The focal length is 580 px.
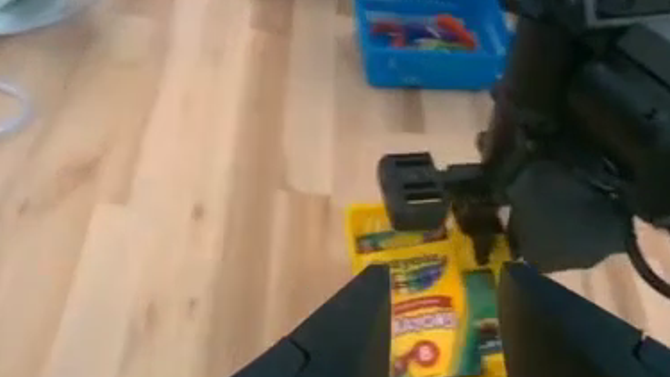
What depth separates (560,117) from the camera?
308 mm

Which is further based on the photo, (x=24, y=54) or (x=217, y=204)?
(x=24, y=54)

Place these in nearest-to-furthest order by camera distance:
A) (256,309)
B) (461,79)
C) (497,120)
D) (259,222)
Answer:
(497,120) → (256,309) → (259,222) → (461,79)

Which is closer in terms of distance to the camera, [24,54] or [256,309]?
[256,309]

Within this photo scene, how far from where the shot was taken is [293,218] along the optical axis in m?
0.469

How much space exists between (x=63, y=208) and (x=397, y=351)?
10.47 inches

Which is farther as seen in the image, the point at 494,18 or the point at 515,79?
the point at 494,18

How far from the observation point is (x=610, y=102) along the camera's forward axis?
24.9cm

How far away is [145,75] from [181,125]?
67 millimetres

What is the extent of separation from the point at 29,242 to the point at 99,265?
0.051 meters

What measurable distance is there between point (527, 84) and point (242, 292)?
246 millimetres

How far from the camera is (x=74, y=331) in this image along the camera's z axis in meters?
0.394

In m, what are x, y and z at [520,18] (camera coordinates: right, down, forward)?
(0.099, -0.091, 0.299)

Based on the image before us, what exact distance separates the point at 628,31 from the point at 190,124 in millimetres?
365

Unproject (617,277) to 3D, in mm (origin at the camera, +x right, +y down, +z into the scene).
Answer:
(245, 78, 477)

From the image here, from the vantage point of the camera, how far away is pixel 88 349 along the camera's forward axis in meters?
0.388

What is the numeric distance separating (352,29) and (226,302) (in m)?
0.335

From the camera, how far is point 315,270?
44.4cm

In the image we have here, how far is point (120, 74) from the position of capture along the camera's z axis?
533 millimetres

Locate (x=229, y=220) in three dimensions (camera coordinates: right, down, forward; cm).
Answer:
(-8.0, 2.5, 46.0)

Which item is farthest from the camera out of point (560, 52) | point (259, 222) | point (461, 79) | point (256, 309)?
point (461, 79)

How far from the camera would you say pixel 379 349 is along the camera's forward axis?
83 millimetres

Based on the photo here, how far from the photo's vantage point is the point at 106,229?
1.445 feet
